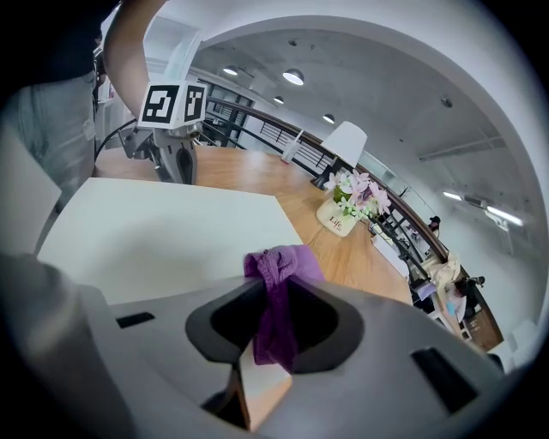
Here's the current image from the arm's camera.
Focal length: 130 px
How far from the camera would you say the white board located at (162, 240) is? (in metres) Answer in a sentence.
Seen from the camera, the white board located at (162, 240) lies at a depth of 0.102 metres.
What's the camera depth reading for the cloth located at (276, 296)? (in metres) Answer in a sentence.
Relative to the camera, the cloth located at (276, 296) sits at a depth of 0.099 metres.
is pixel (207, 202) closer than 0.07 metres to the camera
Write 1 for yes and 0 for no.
0
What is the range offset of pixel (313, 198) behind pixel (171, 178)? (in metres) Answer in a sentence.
Seen from the camera, pixel (313, 198) lies further off than pixel (171, 178) by about 0.361 metres.
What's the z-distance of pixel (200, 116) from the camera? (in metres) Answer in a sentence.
The z-distance from the camera to pixel (200, 116) is 0.167 metres.
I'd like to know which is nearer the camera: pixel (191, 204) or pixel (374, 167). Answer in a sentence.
Of pixel (191, 204) and pixel (374, 167), the one in front from the camera's view is pixel (191, 204).
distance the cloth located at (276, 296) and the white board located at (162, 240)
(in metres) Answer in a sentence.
Taking depth into account, the cloth located at (276, 296) and the white board located at (162, 240) are 0.120 metres apart.
